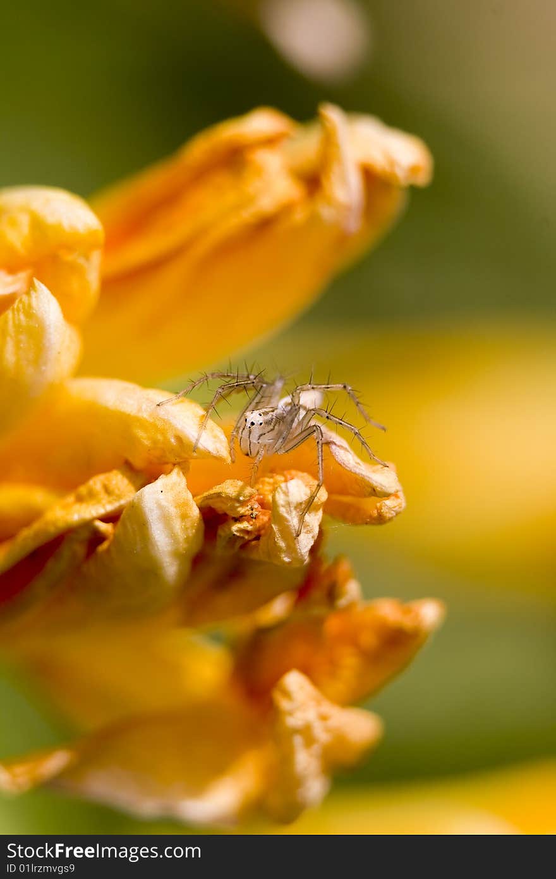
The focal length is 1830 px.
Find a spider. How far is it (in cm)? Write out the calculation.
Pixel: (278, 418)
Edge pixels: (158, 403), (383, 461)
Span in pixels = √((383 − 158)² + (461 − 403)²) = 232 px
Actual span ≈ 1.4 cm
Depth = focal length × actual span / span in pixels = 1830 × 1.4 / 232 = 11.0 cm
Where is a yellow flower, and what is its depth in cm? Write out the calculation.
Pixel: (239, 234)
Edge pixels: (86, 339), (397, 131)
Span in pixels = √((397 − 86)² + (339 − 131)²) = 374 px
Actual span ≈ 2.4 cm
Depth = focal length × actual span / span in pixels = 1830 × 2.4 / 374 = 11.7 cm
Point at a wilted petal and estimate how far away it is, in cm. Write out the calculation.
Pixel: (340, 646)
Edge pixels: (238, 669), (438, 625)
Span in pixels = √((438 − 238)² + (669 − 625)²) = 205 px
Actual span ≈ 1.3 cm
Depth = focal length × actual span / span in pixels = 1830 × 1.3 / 205 = 11.6 cm
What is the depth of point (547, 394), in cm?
14.8
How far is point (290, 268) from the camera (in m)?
0.120
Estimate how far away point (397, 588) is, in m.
0.144
